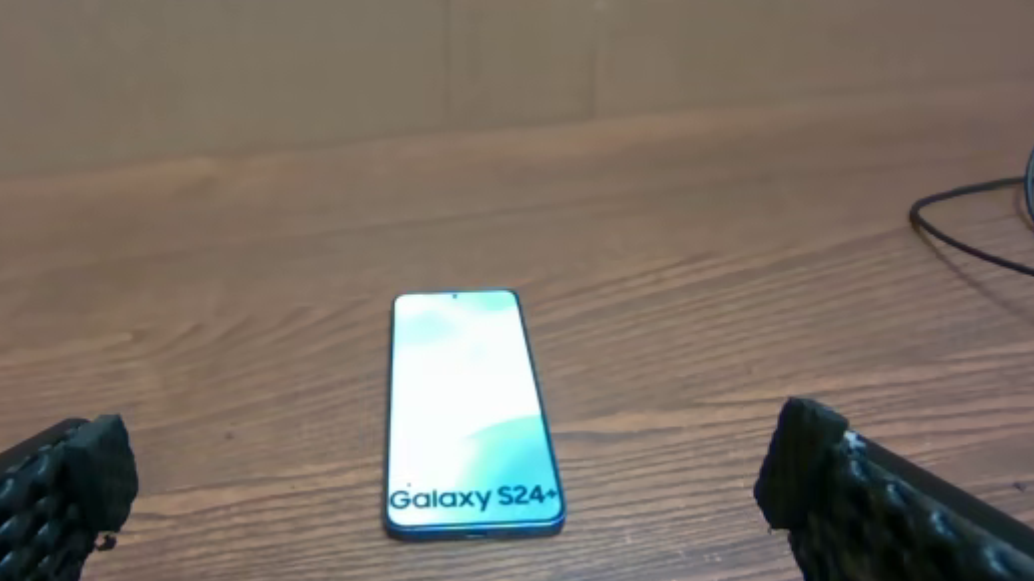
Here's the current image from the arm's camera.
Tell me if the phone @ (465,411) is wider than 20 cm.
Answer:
Nope.
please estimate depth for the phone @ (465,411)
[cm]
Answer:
31.5 cm.
